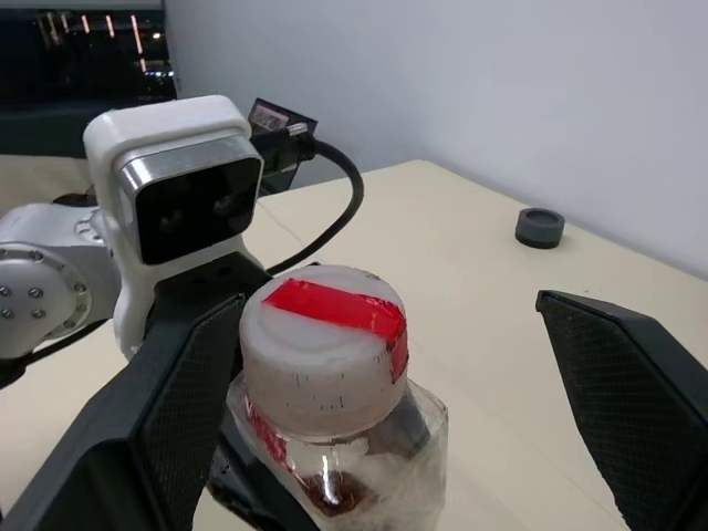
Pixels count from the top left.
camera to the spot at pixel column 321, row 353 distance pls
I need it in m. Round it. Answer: approximately 0.09 m
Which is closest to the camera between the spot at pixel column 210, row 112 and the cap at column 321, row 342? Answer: the cap at column 321, row 342
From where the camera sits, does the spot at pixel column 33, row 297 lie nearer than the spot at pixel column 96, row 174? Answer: no
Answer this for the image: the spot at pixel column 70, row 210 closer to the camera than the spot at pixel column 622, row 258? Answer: yes
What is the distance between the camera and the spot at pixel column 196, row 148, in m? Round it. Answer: approximately 0.13 m
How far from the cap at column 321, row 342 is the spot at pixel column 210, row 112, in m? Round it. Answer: approximately 0.09 m
